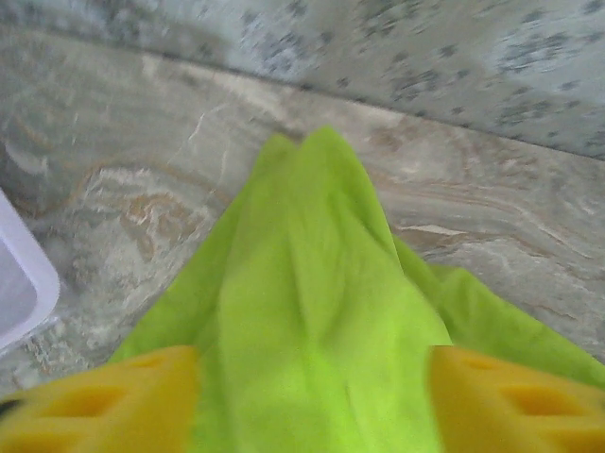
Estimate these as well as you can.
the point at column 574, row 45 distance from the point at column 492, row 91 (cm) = 6.3
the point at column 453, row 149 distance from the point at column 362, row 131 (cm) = 9.5
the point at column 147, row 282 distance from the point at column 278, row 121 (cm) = 16.2
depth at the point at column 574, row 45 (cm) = 25.9
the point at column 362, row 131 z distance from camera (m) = 0.330
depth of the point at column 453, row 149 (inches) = 14.0
